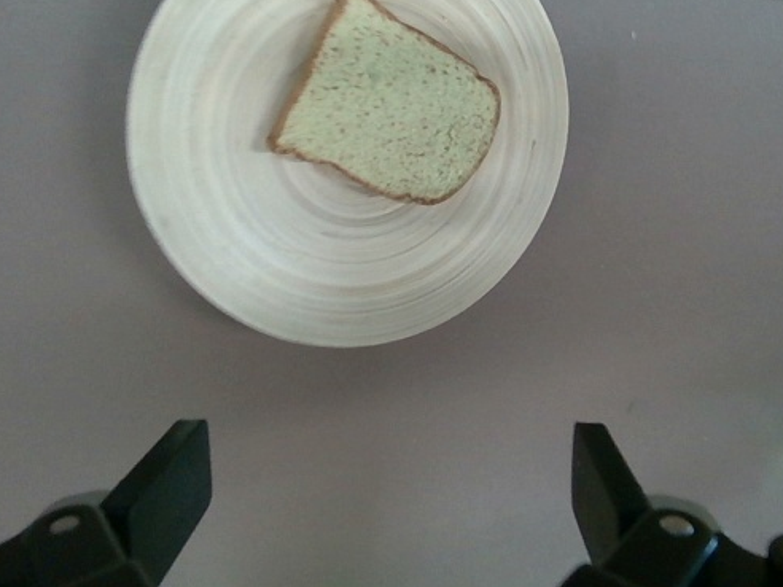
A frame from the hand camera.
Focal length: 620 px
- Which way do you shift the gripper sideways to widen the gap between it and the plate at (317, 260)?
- Right
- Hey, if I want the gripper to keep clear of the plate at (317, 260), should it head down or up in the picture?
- Down
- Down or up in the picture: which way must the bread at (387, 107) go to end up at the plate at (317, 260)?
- Down
